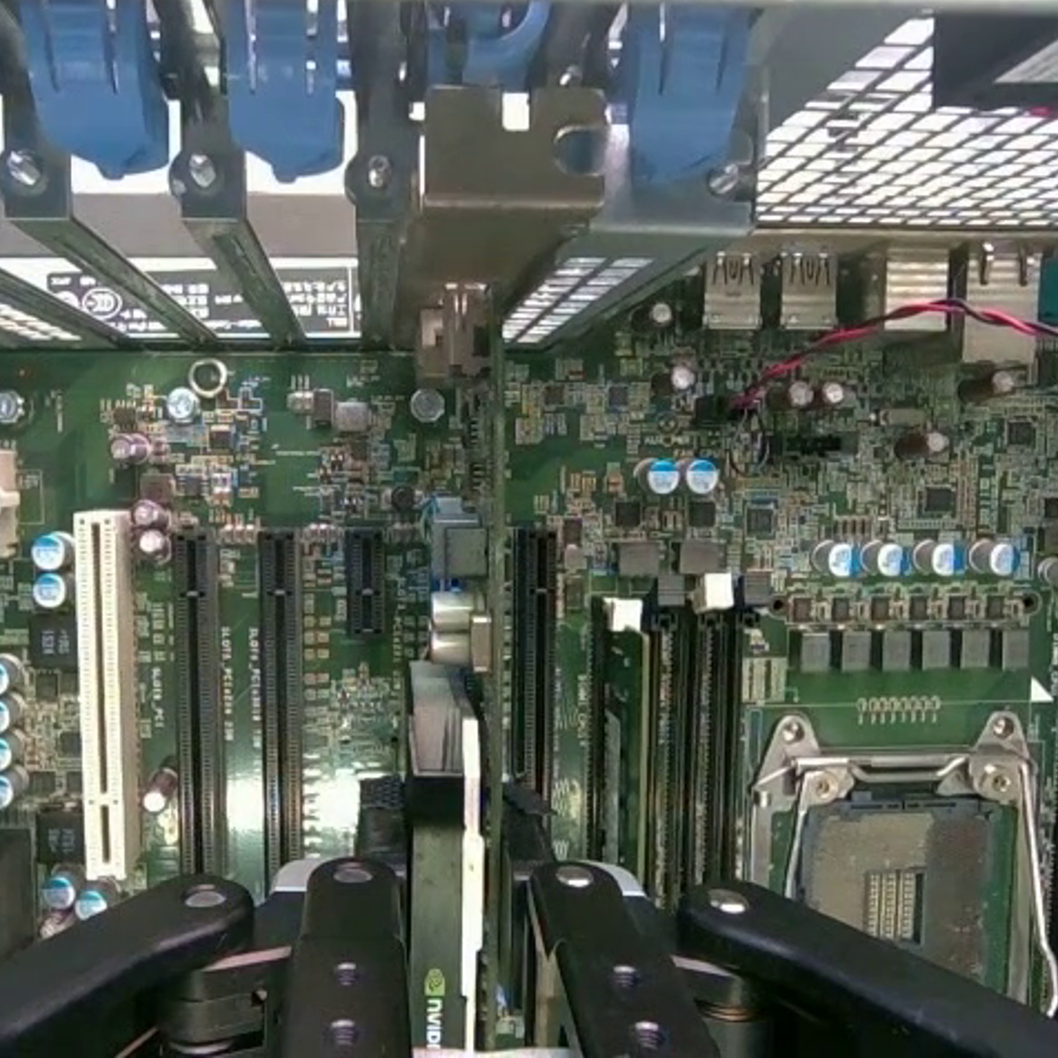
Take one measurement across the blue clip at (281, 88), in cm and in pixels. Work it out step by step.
True size ≈ 1.1 cm
Edge pixels: (227, 90), (336, 86)
Apparent size = √((336 − 227)² + (90 − 86)²) = 109 px
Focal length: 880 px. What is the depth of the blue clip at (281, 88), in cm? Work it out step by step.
Depth = focal length × true size / apparent size = 880 × 1.1 / 109 = 8.9 cm
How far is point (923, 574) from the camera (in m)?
0.219
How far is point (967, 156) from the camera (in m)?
0.132
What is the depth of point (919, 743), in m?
0.222
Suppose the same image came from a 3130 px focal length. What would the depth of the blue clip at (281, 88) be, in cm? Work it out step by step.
Depth = focal length × true size / apparent size = 3130 × 1.1 / 109 = 31.6 cm
